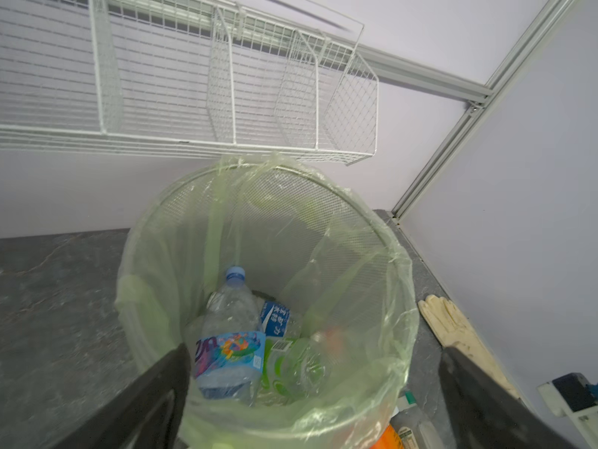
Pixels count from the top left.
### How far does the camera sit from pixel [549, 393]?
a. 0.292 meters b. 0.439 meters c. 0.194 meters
a. 0.292 meters

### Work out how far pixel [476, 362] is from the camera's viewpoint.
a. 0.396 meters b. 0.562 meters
b. 0.562 meters

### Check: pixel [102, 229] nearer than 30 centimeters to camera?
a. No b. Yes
a. No

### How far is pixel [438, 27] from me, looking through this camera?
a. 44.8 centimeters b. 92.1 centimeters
a. 44.8 centimeters

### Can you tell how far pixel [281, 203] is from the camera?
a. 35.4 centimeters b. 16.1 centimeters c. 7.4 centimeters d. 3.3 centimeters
a. 35.4 centimeters

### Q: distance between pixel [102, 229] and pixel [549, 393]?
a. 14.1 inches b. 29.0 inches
b. 29.0 inches

